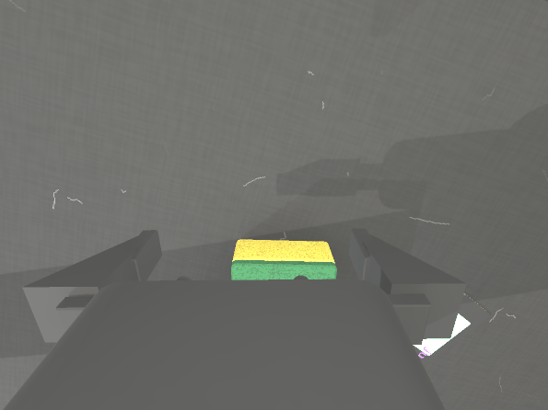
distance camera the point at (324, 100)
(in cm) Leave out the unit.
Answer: 18
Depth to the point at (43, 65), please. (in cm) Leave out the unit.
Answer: 18
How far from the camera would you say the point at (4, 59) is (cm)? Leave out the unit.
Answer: 18
